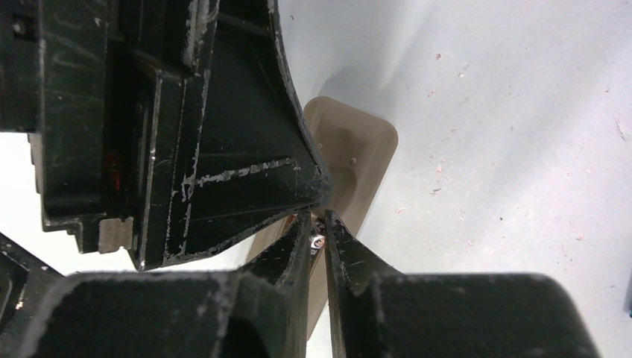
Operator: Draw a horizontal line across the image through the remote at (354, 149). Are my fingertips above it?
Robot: No
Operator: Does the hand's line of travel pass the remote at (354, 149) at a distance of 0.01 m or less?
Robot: No
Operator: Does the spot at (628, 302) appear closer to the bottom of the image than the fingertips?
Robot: Yes
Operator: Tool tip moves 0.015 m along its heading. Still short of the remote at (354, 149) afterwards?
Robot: Yes
